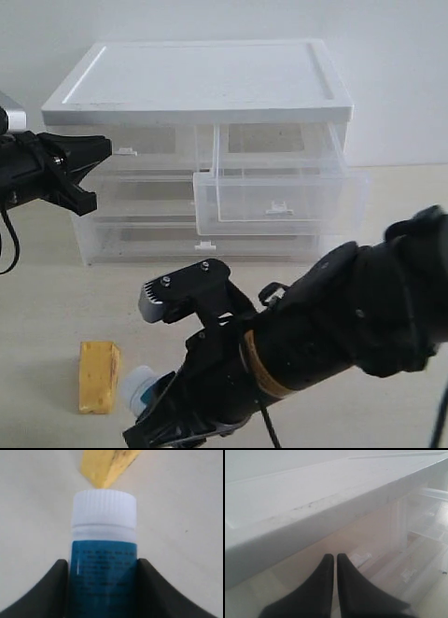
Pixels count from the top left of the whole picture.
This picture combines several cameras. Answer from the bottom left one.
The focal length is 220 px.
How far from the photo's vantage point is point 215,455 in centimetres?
16.7

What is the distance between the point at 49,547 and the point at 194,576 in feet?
0.423

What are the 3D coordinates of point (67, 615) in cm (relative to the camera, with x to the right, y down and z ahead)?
(-1.3, 2.5, 6.9)

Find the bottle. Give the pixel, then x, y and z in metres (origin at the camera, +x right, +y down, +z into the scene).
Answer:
[103, 566], at (-0.003, 0.013, 0.094)

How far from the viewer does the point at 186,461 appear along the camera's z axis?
0.174 m

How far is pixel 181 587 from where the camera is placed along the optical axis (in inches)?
6.49

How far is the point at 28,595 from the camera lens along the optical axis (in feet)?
0.262

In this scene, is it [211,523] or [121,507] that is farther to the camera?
[211,523]

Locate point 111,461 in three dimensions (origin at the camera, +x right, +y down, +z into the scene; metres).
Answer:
(0.000, -0.059, 0.175)

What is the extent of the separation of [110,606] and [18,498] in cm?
19.5

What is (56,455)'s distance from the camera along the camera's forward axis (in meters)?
0.221

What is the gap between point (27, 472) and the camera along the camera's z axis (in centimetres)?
23.2

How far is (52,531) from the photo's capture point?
21.0 cm

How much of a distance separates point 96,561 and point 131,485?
0.365 ft

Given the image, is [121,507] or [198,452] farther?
[198,452]

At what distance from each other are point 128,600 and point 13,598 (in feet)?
0.585

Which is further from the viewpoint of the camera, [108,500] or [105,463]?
[105,463]

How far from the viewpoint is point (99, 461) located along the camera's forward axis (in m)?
0.185
